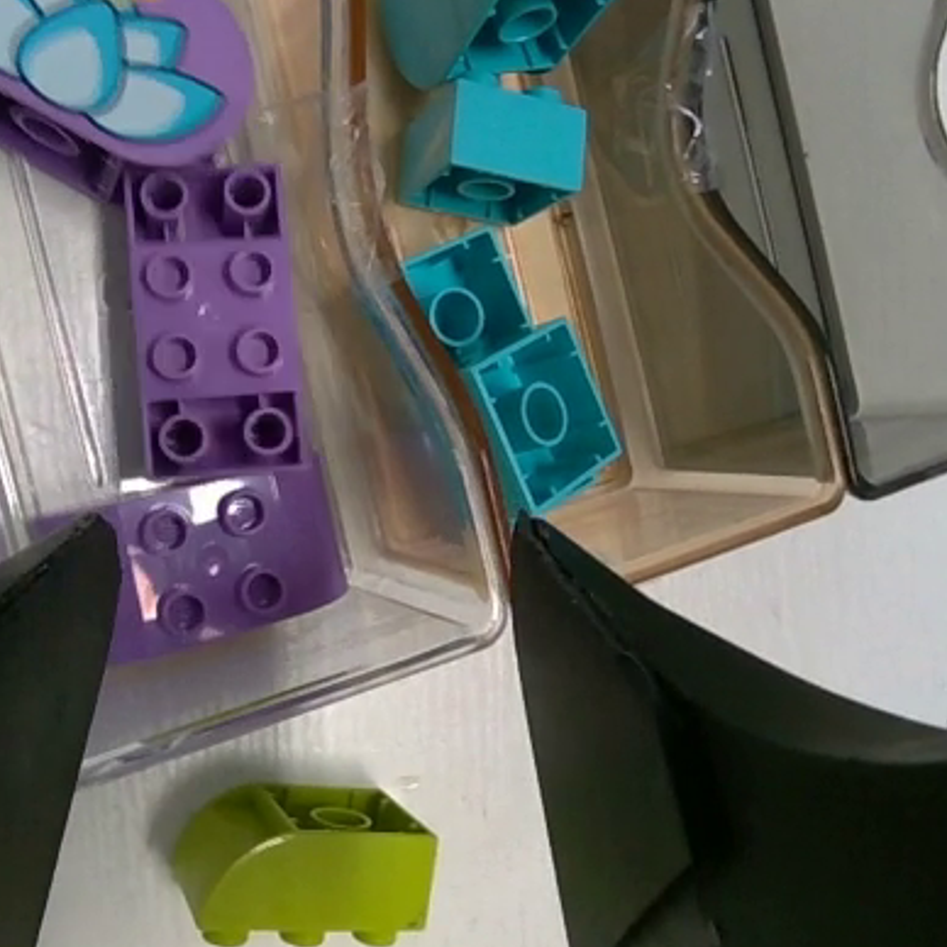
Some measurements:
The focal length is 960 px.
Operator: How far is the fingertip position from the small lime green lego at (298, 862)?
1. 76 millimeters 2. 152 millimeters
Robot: 1. 76 millimeters
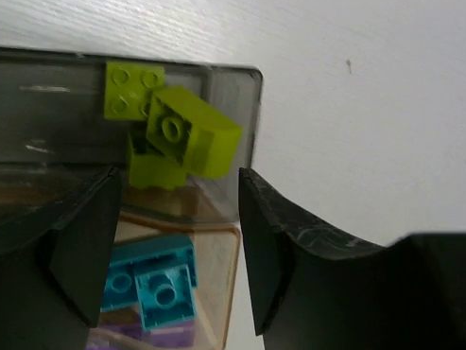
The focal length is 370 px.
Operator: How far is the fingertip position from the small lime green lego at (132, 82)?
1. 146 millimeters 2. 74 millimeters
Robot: 2. 74 millimeters
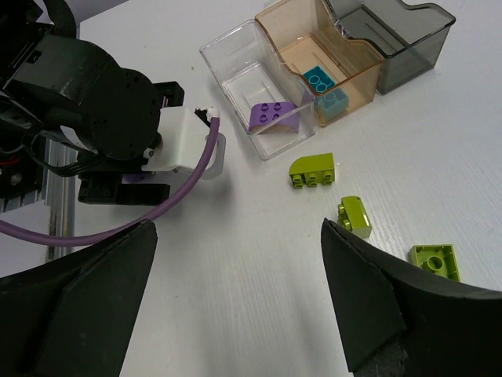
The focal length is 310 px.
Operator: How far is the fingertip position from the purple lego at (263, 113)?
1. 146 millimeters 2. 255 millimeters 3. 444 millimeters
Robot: 2. 255 millimeters
